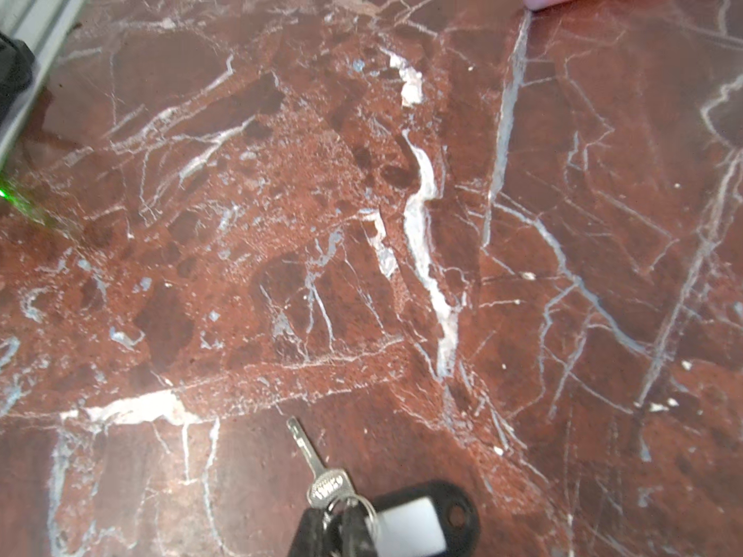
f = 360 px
**Teleop check — nudging the hand 40 mm forward, would it still be short of the black-tagged key at 330,487?**
No

**Sideways distance, fingertips to the black-tagged key at 330,487? Give it in mm.**
Something like 2 mm to the right.

